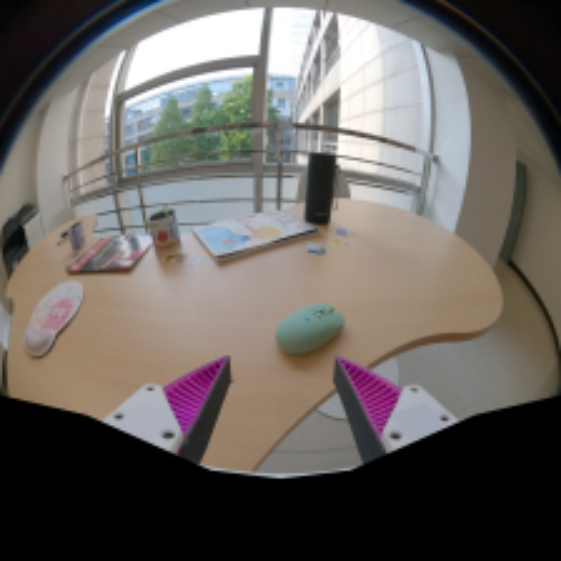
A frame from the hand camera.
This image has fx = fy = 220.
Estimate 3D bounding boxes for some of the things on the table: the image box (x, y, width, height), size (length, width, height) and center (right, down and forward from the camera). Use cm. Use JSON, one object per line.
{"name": "green computer mouse", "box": [275, 303, 71, 53], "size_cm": [9.1, 4.8, 3.5], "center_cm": [4.0, 6.5, 27.6]}

